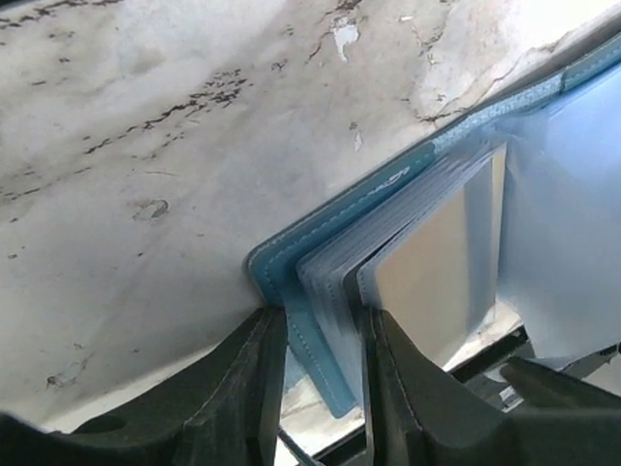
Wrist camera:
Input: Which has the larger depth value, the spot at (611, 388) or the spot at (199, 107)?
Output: spot at (611, 388)
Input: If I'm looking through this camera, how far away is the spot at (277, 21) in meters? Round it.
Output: 0.10
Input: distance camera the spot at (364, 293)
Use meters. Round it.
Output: 0.14
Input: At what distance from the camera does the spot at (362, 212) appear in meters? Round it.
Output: 0.14
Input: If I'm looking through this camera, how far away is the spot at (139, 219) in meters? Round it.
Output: 0.11
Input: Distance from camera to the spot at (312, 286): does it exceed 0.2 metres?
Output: No.
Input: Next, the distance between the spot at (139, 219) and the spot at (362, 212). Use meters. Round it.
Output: 0.06
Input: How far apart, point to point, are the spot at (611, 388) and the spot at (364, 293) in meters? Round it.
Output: 0.51
